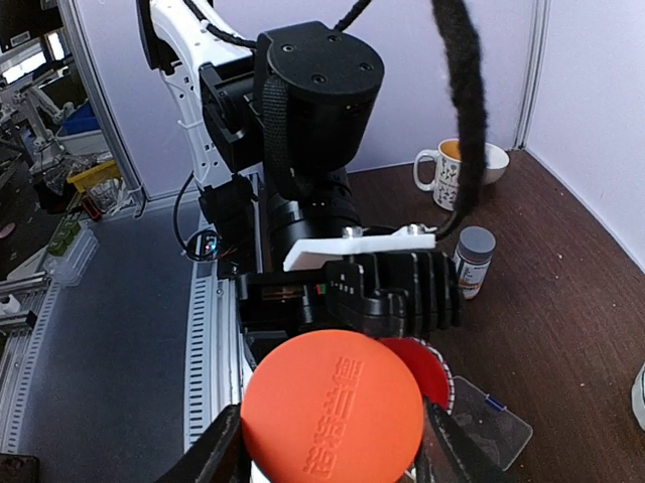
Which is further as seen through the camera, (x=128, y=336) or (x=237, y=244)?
(x=237, y=244)

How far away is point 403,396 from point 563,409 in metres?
0.432

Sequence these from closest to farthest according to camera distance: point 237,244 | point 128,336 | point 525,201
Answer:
point 128,336, point 237,244, point 525,201

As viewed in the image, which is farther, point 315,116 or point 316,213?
point 316,213

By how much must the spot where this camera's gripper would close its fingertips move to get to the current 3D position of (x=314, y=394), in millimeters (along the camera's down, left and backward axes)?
(-14, 5, 9)

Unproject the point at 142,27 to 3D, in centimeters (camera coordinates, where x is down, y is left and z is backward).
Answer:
(-25.0, 21.8, -31.0)

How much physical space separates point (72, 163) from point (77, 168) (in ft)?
0.108

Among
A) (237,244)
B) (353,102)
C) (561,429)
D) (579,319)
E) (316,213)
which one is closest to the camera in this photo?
(353,102)

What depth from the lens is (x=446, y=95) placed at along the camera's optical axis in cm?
73.0

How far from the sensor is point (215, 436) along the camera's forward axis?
2.85 inches

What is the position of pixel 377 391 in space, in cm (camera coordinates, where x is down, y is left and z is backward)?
(4.1, -1.3, -8.4)

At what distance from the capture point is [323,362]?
3.43 inches

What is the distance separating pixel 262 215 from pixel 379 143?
1.077 feet

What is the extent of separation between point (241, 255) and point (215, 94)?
402 mm

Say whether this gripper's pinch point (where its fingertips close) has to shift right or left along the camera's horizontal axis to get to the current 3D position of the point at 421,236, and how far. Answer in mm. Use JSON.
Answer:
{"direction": "right", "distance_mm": 31}

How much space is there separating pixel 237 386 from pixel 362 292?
15.53 inches

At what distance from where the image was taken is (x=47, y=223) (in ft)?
7.055

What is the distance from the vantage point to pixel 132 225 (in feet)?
2.273

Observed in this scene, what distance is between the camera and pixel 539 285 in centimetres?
49.2

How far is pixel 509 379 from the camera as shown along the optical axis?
38.8 cm

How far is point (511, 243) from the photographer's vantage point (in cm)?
56.4

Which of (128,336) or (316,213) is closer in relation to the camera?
(316,213)

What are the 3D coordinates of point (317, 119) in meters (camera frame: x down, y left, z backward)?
(-0.055, 0.004, -0.152)

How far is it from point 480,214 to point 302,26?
22.27 inches

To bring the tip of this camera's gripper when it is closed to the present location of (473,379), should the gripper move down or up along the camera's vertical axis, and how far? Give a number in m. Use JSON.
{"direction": "down", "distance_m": 0.131}

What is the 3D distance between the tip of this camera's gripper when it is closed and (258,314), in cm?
7.9

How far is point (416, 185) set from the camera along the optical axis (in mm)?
707
